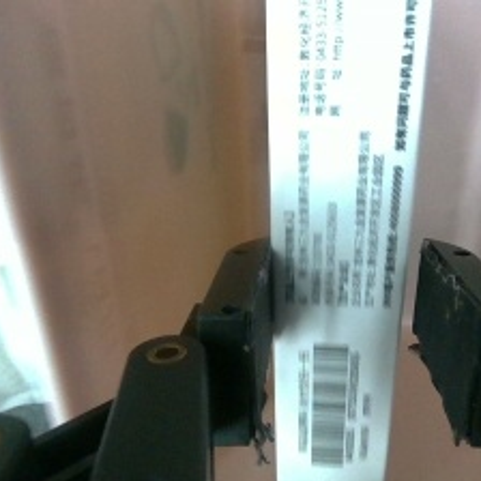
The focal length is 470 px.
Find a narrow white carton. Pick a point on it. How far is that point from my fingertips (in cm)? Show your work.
Where the fingertips would meet: at (336, 284), depth ≈ 11.2 cm
Narrow white carton: at (346, 50), depth ≈ 8.4 cm
Forward = object depth - fingertip depth = 8.4 - 11.2 = -2.8 cm
Right of the fingertips ≈ 0.0 cm
Down from the fingertips ≈ -4.4 cm
Straight-line distance = √(forward² + right² + down²) = √((-2.8)² + 0.0² + (-4.4)²) = 5.2 cm
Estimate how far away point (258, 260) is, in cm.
9.3
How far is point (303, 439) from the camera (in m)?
0.122
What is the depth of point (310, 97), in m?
0.087
